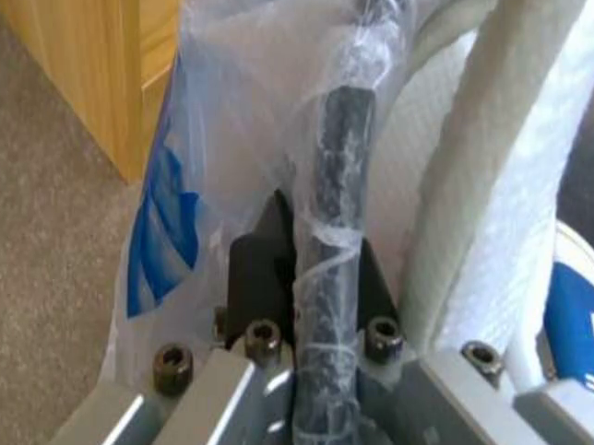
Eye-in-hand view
what depth is pixel (34,346) at
(Unit: centimeters) Tell me briefly.

That's 33.5 centimeters.

Which is farther away in this picture, pixel (241,289) or pixel (437,364)? Tell me briefly.

The more distant is pixel (241,289).

Could you check if pixel (363,405) is closer to the camera than 4 centimeters?

No.

What's the z-distance of pixel (11,313) from the camera? (Unit: centimeters) Tell me briefly.

It's roughly 33.9 centimeters from the lens.

